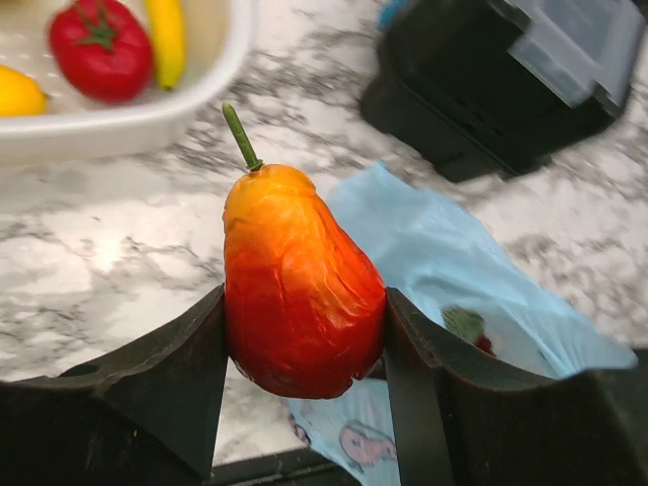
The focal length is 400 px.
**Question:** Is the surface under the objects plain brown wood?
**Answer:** No, it's white and grey marble-patterned

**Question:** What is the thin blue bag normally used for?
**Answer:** It is used for holding or carrying things.

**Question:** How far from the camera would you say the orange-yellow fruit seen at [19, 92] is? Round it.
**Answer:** Approximately 12 inches.

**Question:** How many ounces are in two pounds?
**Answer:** 32 ounces

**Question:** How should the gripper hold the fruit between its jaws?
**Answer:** Gently, by its sides

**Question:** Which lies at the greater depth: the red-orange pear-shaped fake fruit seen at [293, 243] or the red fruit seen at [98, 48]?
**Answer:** The red fruit is deeper.

